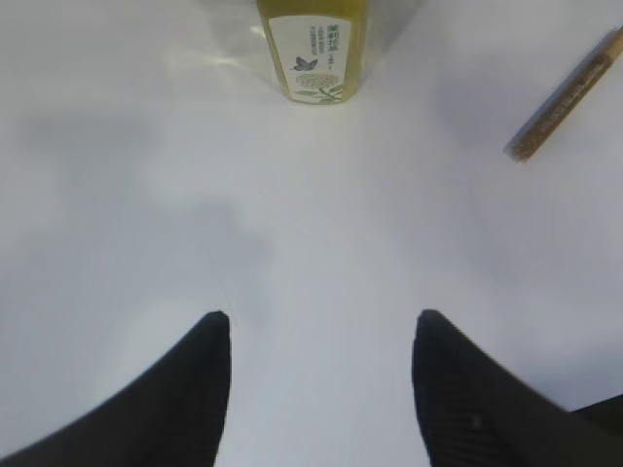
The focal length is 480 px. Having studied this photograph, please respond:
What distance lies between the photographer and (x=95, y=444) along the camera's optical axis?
66mm

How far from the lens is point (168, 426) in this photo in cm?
7.4

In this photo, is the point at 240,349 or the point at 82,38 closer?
the point at 240,349

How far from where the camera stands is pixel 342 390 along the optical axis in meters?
0.342

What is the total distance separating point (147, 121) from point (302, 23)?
0.176m

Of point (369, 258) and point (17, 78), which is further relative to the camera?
point (17, 78)

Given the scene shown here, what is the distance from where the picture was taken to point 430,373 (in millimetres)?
104

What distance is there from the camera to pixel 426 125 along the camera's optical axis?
1.190 ft

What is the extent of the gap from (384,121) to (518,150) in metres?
0.099

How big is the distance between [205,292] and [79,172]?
0.135 m

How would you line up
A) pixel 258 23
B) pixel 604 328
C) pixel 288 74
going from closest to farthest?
1. pixel 288 74
2. pixel 604 328
3. pixel 258 23

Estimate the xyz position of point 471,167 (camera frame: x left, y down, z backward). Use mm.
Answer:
(-119, -37, -357)

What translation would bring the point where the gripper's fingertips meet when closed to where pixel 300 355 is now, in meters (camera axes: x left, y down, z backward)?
(0.010, 0.068, -0.226)

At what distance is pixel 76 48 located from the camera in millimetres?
381

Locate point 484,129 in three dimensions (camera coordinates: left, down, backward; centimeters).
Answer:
(-12.9, -6.6, -36.0)

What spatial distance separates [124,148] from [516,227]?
30.0 cm

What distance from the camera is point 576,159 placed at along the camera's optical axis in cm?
35.5

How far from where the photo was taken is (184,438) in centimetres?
8.3

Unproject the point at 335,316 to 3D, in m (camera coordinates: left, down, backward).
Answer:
(-0.017, 0.072, -0.348)

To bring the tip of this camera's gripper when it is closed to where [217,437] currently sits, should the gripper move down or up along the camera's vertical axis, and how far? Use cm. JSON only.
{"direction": "down", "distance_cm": 1.8}

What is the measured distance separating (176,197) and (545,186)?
274 mm

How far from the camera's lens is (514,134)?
0.358 meters

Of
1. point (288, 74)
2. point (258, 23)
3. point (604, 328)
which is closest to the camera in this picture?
point (288, 74)

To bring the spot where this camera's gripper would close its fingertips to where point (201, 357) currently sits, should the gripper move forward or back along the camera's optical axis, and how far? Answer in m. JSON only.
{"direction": "back", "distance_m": 0.028}

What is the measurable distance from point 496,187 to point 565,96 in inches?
3.18

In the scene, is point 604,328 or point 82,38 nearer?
point 604,328

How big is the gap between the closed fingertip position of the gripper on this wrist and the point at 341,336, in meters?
0.233
